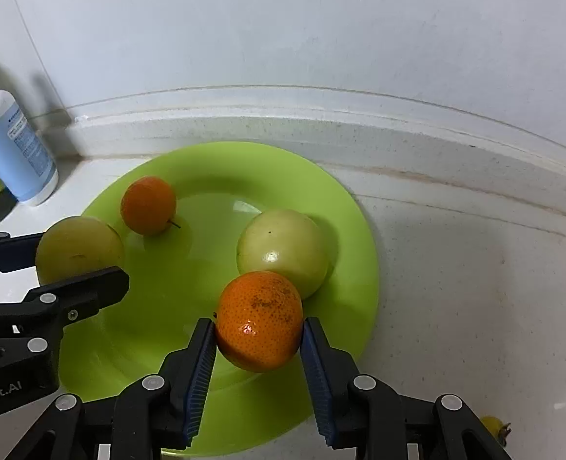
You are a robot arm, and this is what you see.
Query: Guess how far point (189, 204) is from the lens.
A. 0.436 m
B. 0.214 m
C. 0.305 m
Result: B
Query: Which is the more distant of point (294, 14) and the orange at (259, 320)?
A. point (294, 14)
B. the orange at (259, 320)
Result: A
Query: Looking at this photo, what's the depth of point (53, 241)?
A. 0.360 m
B. 0.203 m
C. 0.114 m
Result: C
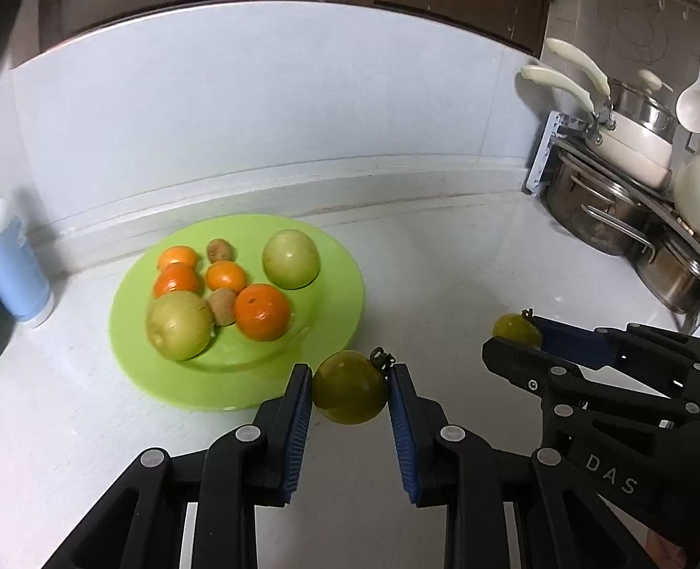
Query: Guess how far the green tomato at (351, 389) is from the lens.
A. 0.346 m
B. 0.233 m
C. 0.106 m
D. 0.157 m
Result: C
Query: Which is the more distant of point (197, 274) and point (113, 468)?
A. point (113, 468)
B. point (197, 274)
Result: B
Query: Looking at this photo, what's the depth of the lime-green plate at (332, 271)?
A. 0.427 m
B. 0.281 m
C. 0.185 m
Result: B
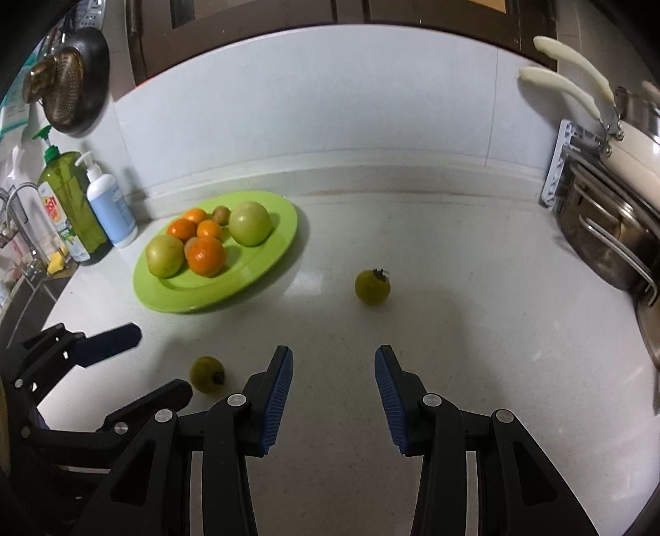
Query: Guess how far the green plate at (264, 256) is from the lens.
A. 0.244 m
B. 0.366 m
C. 0.163 m
Result: A
Query: Which is the more distant of point (409, 331) and point (179, 164)?
A. point (409, 331)
B. point (179, 164)
Result: B
Query: Looking at this photo, what's the depth of point (213, 184)?
A. 0.214 m
B. 0.338 m
Result: B
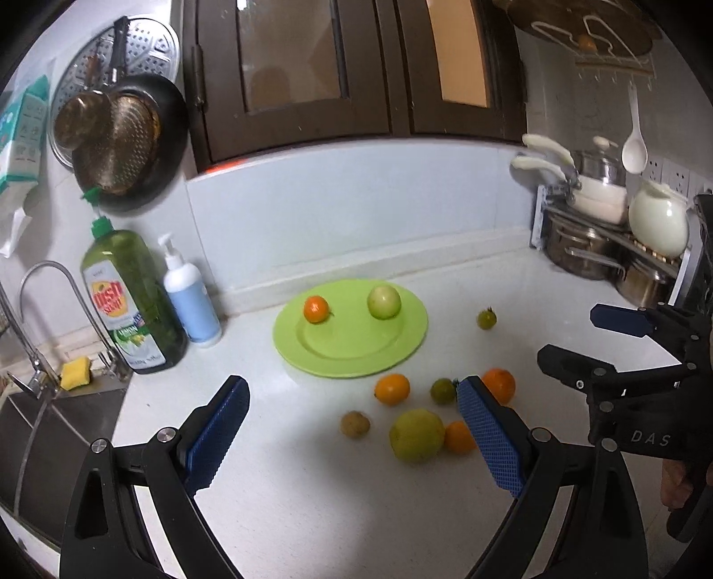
Query: Guess how far the pale green fruit at (383, 301) is from the lens.
A. 0.269 m
B. 0.190 m
C. 0.381 m
Result: C
Query: Which is the more distant of the big yellow-green fruit at (417, 434) and the small brown fruit at (355, 423)?
A. the big yellow-green fruit
B. the small brown fruit
Result: B
Query: Looking at this photo, what's the depth of the small orange fruit at (317, 309)?
A. 0.657 m
B. 0.387 m
C. 0.228 m
D. 0.134 m
Result: B
